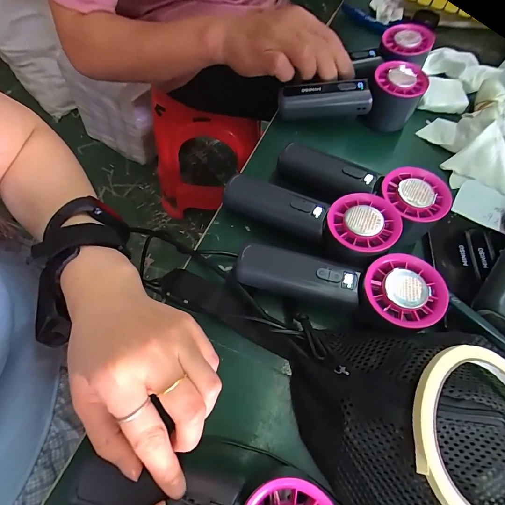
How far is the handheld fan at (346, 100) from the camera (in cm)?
35.3
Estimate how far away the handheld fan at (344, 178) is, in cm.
29.4
